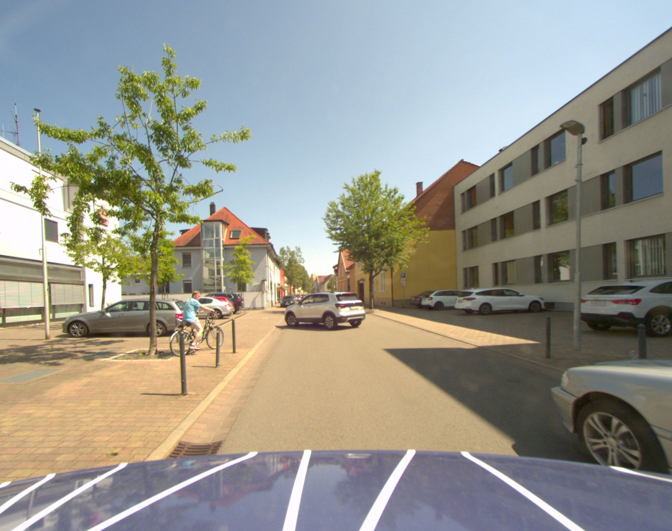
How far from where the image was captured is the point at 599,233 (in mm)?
16012

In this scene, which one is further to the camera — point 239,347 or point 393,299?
point 393,299

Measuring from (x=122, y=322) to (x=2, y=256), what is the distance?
9.17 meters

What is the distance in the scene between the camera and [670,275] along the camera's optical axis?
515 inches

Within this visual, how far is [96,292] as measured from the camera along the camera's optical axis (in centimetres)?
1991

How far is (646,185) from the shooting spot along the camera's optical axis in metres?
14.9

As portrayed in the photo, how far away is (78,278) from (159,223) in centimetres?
1606

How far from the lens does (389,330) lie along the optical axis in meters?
12.8

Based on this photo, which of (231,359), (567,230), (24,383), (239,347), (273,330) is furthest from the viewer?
(567,230)

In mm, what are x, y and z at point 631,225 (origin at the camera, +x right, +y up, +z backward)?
(12544, 1595, -14640)

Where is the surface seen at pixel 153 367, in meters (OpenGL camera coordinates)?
(-4.29, -2.38, -6.62)

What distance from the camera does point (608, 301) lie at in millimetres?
9461

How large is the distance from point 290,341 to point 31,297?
49.6ft

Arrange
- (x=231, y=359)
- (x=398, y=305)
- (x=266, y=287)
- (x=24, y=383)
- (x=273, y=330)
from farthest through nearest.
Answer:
(x=266, y=287) → (x=398, y=305) → (x=273, y=330) → (x=231, y=359) → (x=24, y=383)

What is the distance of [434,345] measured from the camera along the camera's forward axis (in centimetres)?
939

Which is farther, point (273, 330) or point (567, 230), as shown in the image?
point (567, 230)

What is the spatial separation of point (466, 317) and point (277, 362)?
510 inches

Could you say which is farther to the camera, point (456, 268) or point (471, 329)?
point (456, 268)

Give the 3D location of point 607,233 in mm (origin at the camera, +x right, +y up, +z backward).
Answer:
(12424, 1354, -15638)

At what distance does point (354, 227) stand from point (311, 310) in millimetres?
12176

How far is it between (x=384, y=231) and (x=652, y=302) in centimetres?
1627

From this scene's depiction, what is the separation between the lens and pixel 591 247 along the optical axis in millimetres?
16383

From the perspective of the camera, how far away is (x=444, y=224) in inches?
1166
